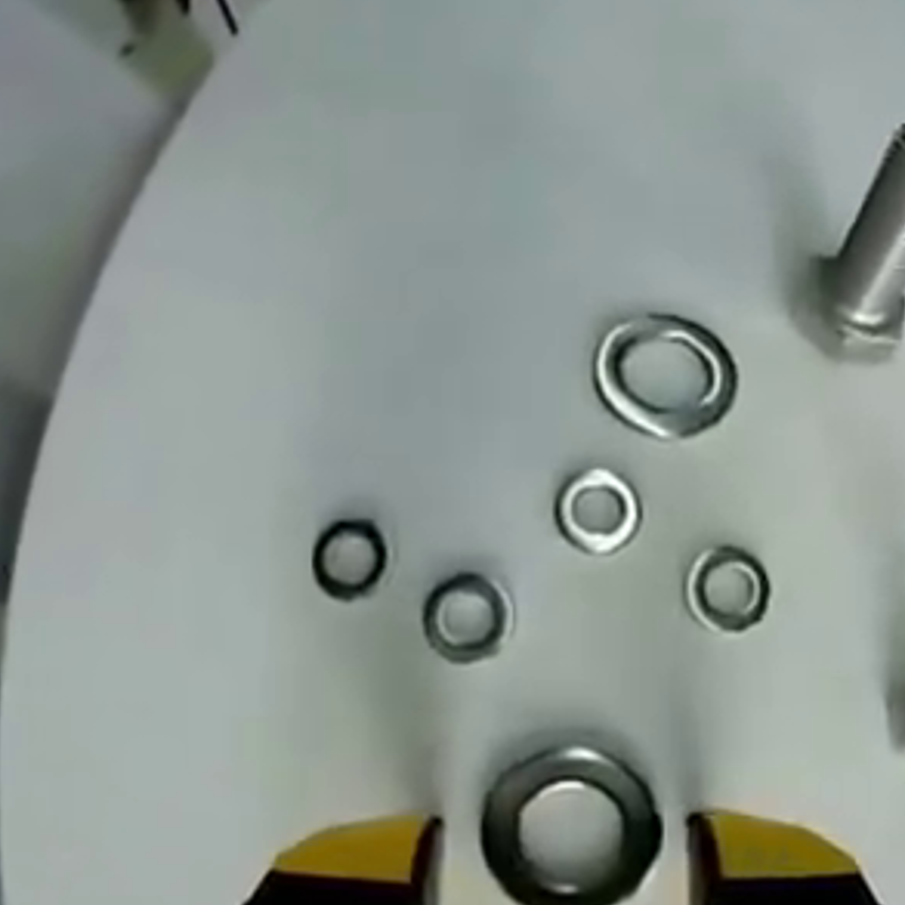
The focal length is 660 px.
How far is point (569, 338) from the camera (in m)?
0.160
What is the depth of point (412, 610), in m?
0.139
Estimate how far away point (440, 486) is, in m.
0.148
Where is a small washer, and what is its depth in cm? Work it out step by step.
Pixel: (594, 480)
Edges: (568, 481), (629, 542)
Span in the image = sqrt((629 - 568)^2 + (542 - 481)^2) = 86 px
True span: about 1.9 cm
Distance from the camera = focal length * true span / span in the image = 660 * 1.9 / 86 = 14.6 cm
